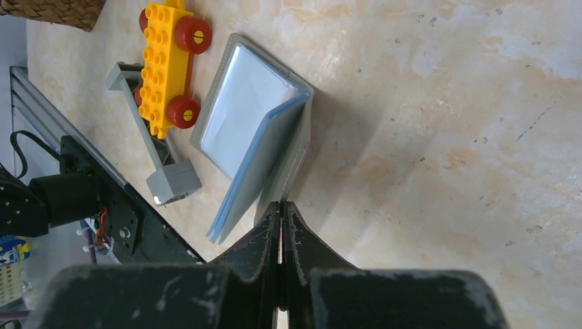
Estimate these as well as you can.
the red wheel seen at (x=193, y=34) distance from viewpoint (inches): 9
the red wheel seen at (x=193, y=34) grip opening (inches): 1
